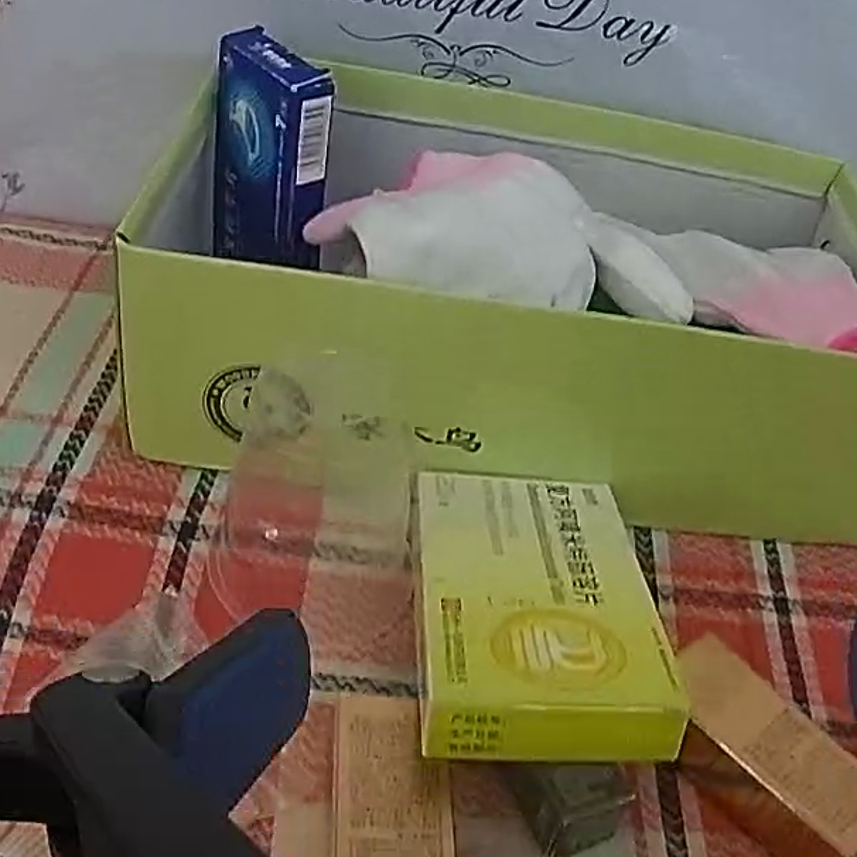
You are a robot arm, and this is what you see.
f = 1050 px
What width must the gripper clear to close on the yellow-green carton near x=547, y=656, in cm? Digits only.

6.7

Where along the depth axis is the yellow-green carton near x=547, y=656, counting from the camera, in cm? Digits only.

26.6

